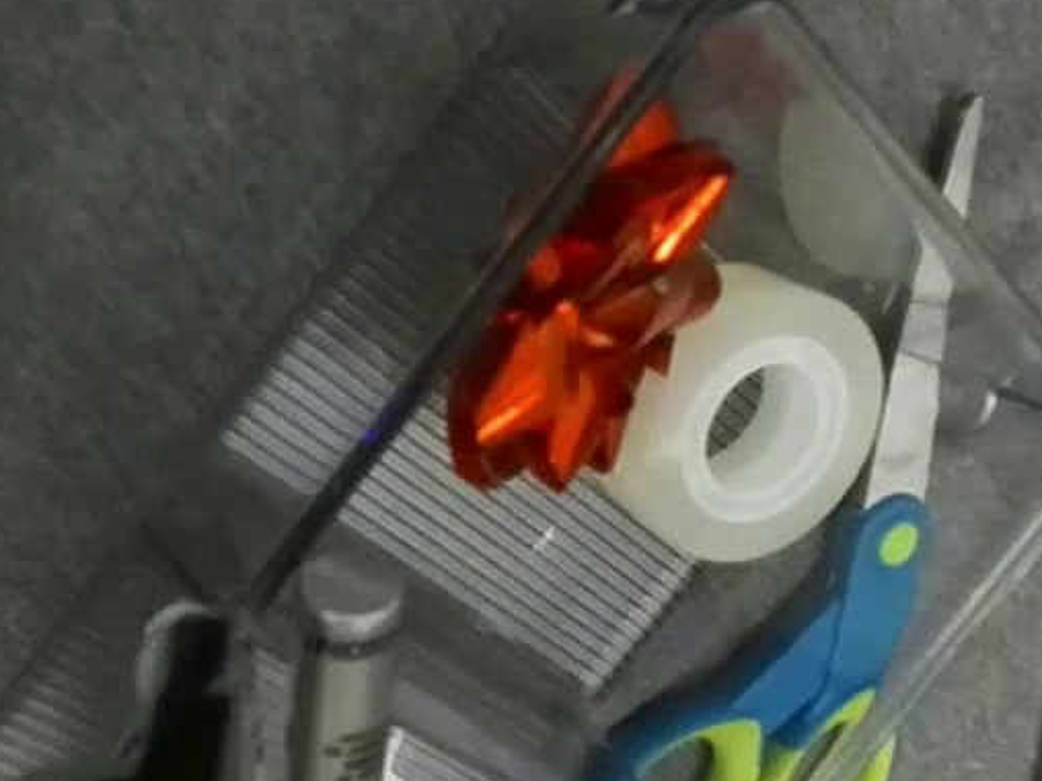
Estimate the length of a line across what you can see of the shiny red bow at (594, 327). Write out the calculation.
Physical span: about 6.8 cm
Opposite edges: (485, 488), (716, 151)
Apparent span = sqrt((716 - 485)^2 + (488 - 151)^2) = 409 px
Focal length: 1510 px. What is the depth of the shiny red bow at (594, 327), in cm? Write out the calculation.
Distance from the camera = focal length * physical span / apparent span = 1510 * 6.8 / 409 = 25.1 cm
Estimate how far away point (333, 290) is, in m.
0.256
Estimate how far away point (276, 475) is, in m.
0.265
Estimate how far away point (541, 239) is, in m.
0.200
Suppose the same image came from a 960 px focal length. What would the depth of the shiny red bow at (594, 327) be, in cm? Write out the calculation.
Distance from the camera = focal length * physical span / apparent span = 960 * 6.8 / 409 = 16.0 cm
